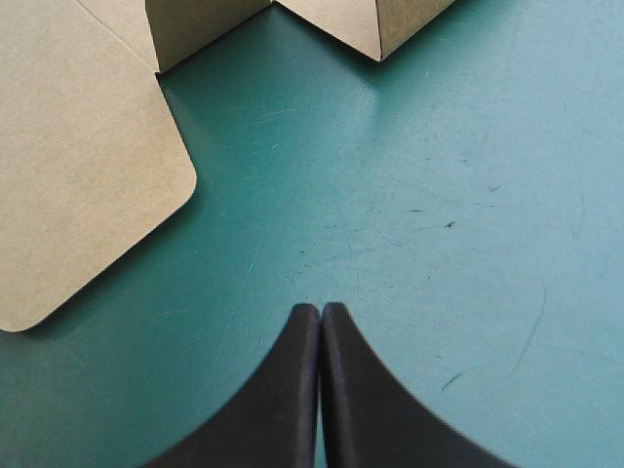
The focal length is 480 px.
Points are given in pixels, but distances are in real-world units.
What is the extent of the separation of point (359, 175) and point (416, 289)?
72mm

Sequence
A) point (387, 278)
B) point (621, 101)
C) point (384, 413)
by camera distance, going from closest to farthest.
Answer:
point (384, 413)
point (387, 278)
point (621, 101)

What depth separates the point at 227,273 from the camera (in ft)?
0.818

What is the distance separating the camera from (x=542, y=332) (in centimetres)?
22.6

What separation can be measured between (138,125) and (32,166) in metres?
0.065

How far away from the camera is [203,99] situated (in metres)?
0.304

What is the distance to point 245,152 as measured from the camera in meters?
0.284

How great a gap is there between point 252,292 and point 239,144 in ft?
0.303

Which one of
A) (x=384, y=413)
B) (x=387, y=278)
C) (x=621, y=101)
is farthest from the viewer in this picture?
(x=621, y=101)

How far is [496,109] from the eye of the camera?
28.6 centimetres

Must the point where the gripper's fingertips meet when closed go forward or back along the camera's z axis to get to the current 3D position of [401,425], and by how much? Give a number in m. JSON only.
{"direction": "back", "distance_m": 0.053}

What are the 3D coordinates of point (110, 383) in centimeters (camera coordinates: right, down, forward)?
(-9.4, 8.1, 22.8)

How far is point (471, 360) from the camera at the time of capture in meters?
0.223

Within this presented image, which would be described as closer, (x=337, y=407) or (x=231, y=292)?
(x=337, y=407)

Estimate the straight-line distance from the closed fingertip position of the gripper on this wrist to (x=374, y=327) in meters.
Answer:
0.116

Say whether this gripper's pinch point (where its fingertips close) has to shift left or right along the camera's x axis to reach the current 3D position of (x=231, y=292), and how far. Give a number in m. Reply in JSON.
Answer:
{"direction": "left", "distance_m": 0.042}

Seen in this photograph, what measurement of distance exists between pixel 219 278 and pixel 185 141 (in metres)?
0.091

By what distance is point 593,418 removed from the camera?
20.9 cm

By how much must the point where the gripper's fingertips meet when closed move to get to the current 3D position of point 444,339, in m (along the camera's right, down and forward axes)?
(0.061, 0.028, 0.105)

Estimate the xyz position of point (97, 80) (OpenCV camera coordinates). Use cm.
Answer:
(-13.9, -8.5, 31.7)

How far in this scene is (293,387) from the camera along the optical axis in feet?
0.267

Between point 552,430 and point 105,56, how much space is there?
1.095ft

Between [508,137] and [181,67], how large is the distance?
208 millimetres

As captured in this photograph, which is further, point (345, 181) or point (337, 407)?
point (345, 181)

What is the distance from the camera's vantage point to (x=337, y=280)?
0.800ft

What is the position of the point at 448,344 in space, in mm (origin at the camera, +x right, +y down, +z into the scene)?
(64, 62, 226)
